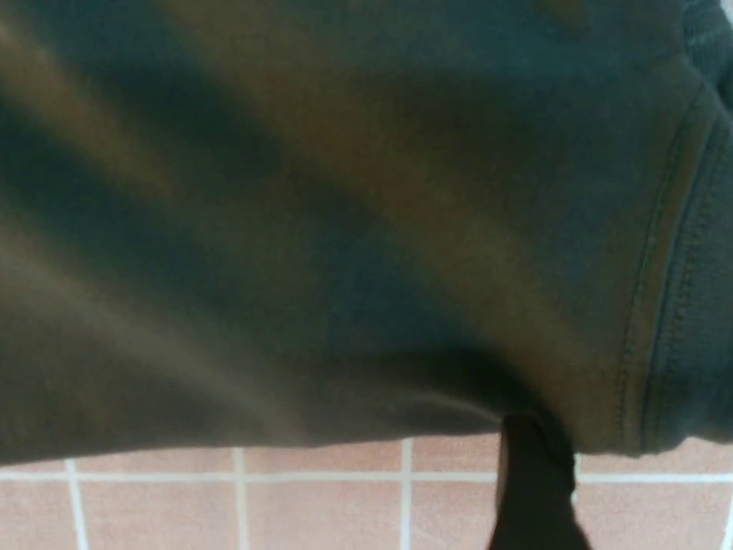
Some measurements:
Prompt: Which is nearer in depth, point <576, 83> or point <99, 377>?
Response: point <576, 83>

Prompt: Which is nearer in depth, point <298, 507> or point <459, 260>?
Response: point <459, 260>

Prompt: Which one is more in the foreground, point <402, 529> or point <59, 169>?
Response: point <59, 169>

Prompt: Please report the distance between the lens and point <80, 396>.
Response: 0.170 m

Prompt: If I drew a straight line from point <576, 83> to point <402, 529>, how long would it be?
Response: 0.130 m

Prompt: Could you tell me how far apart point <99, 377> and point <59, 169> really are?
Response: 0.050 m

